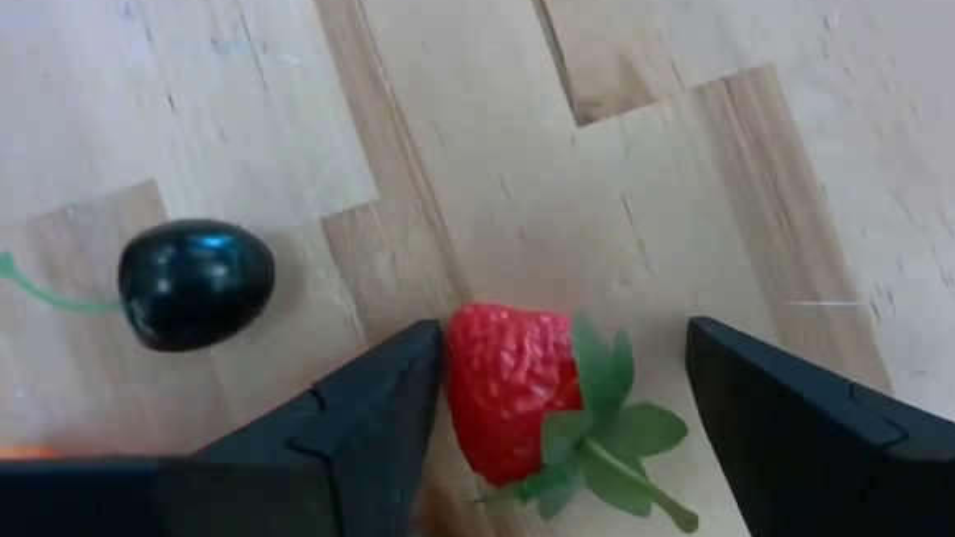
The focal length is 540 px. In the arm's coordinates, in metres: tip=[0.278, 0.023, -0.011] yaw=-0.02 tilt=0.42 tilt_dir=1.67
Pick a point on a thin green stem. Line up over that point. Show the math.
Thin green stem: at (685, 521)
Going straight down, the gripper lands at: (576, 349)
Gap right in the image ≈ 0.023 m
Gap up in the image ≈ -0.037 m
Image right, in the arm's axes = (cos(yaw), sin(yaw)) = (cos(-0.02), sin(-0.02)) = (1.000, -0.020)
Image up, in the arm's axes = (-sin(yaw), cos(yaw)) = (0.020, 1.000)
Move = gap right × image right + gap up × image up = 0.023 × (1.000, -0.020) + (-0.037) × (0.020, 1.000) = (0.022, -0.037) m
New position = tip + move = (0.278, 0.023) + (0.022, -0.037) = (0.300, -0.014) m
Distance to move = √(0.022² + (-0.037)²) = 0.043 m
Already lined up (within 0.02 m)? 0.043 ≥ 0.02, so no
